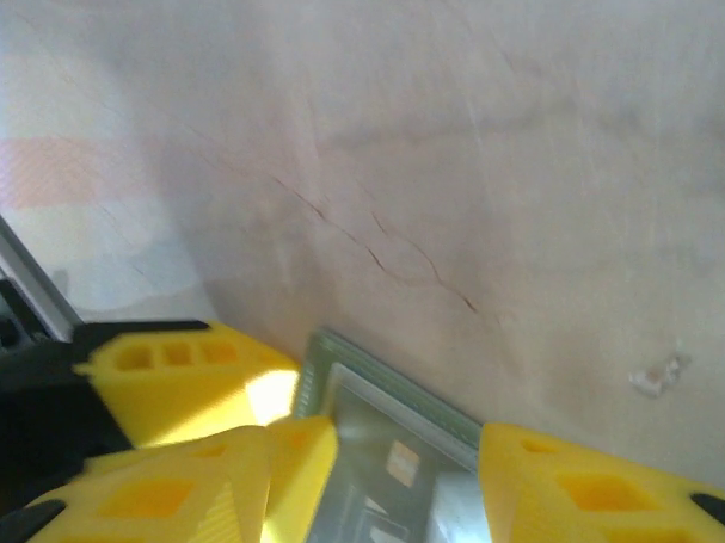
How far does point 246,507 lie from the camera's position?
8.0 cm

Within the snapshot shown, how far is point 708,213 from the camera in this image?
0.078 metres

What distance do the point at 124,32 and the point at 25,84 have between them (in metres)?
0.114

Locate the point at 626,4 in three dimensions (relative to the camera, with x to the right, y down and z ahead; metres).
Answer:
(0.045, -0.045, 0.079)

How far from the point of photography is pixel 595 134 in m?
0.086

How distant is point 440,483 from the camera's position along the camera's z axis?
0.124 meters

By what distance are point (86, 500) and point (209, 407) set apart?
0.078 metres

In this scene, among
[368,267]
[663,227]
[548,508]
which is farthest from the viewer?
[368,267]

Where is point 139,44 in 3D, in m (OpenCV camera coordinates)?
(-0.083, -0.084, 0.173)

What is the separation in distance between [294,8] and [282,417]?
12.3cm

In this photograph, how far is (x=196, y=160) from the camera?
16.6 cm

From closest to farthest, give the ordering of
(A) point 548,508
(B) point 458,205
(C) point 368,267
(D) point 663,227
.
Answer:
(A) point 548,508 → (D) point 663,227 → (B) point 458,205 → (C) point 368,267

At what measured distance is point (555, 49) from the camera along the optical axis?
0.087 meters

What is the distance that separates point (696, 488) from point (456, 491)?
6.7cm

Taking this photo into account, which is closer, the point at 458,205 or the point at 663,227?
the point at 663,227

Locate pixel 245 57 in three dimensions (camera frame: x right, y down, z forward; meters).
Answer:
(-0.035, -0.064, 0.139)

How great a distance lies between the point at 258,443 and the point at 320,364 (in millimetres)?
59

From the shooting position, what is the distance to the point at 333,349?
141mm

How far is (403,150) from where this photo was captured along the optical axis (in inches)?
4.42

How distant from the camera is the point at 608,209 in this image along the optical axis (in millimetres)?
87

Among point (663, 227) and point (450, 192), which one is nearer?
point (663, 227)

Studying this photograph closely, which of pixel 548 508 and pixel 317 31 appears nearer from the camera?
pixel 548 508

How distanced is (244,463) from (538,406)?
64 millimetres
